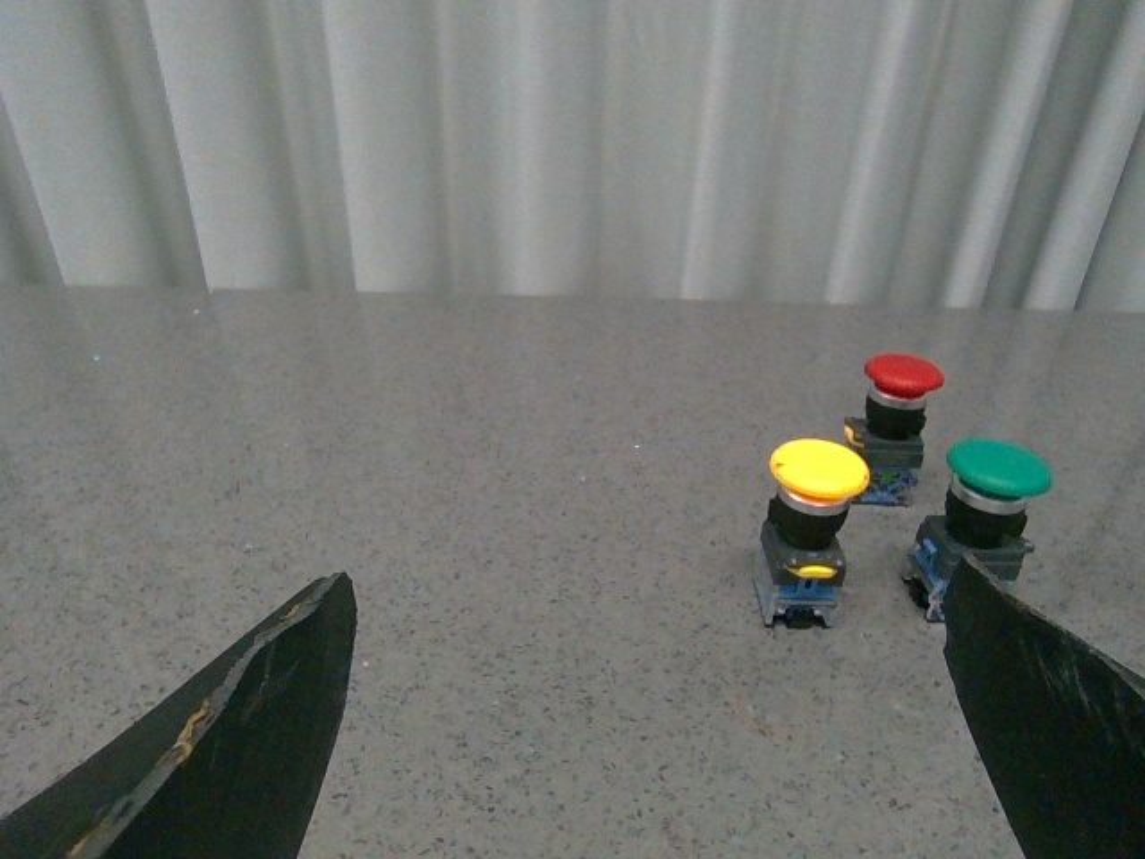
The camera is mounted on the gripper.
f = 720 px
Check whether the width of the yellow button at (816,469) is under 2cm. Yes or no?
No
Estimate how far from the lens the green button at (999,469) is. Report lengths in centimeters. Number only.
27.5
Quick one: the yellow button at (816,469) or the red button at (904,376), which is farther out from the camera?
red button
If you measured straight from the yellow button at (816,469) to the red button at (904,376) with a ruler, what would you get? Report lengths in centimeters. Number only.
10.9
